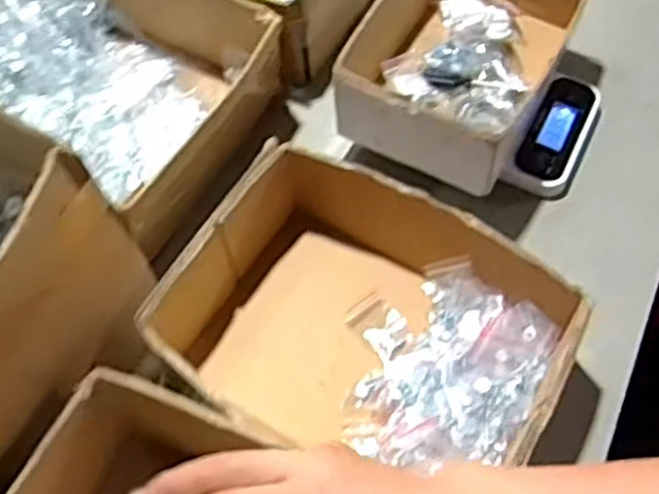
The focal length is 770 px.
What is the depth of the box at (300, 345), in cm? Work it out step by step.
Endpoints: (188, 245), (551, 417)
True size: about 32.1 cm
Size in the image = sqrt((551 - 188)^2 + (417 - 245)^2) = 402 px
Depth = focal length * true size / size in the image = 770 * 32.1 / 402 = 61.5 cm
